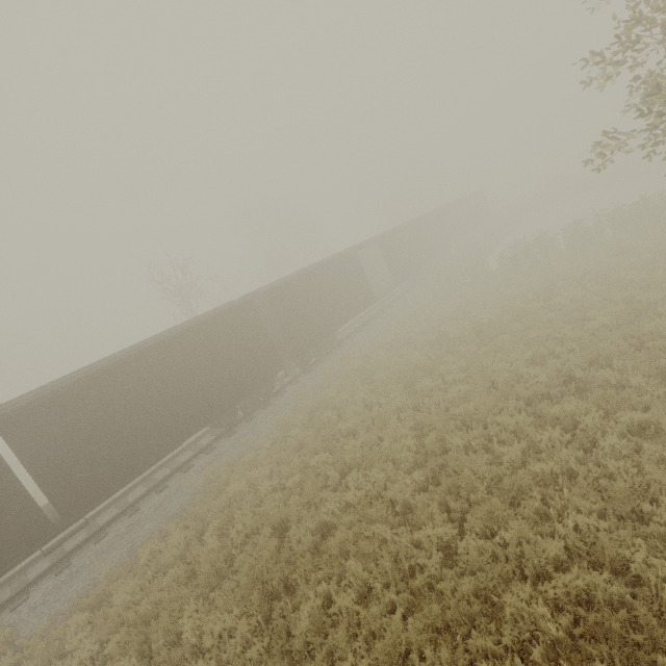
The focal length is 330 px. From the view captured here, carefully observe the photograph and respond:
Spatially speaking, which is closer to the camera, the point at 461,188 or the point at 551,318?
the point at 551,318

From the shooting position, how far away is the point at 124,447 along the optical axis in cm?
1080

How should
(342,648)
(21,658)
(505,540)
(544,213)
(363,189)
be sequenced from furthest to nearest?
(363,189) > (544,213) > (21,658) > (505,540) > (342,648)

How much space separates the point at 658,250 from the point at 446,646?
17.2 meters

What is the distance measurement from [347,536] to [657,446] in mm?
5939

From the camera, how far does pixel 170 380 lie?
12.1m

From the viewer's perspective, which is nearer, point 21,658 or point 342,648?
point 342,648

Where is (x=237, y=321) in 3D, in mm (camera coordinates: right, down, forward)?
(-4144, -521, 14492)

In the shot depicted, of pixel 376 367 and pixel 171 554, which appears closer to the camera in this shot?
pixel 171 554

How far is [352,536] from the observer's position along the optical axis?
6.84 metres

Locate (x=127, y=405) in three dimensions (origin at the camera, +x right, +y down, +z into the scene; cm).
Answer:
(-684, 241, 1108)

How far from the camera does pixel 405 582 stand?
19.3 ft

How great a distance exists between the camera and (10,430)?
904cm

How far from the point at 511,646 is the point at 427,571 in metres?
1.35

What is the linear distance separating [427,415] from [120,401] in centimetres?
976

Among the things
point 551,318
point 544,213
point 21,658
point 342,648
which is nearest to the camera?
point 342,648

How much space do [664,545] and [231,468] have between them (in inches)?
434

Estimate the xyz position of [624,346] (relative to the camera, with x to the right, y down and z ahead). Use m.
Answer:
(7.55, 0.34, 8.62)

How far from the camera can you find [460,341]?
1427cm

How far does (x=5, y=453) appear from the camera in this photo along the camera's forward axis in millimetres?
29703

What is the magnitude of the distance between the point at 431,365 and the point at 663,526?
8090mm

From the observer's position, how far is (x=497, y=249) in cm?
3303

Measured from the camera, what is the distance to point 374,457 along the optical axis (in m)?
9.01
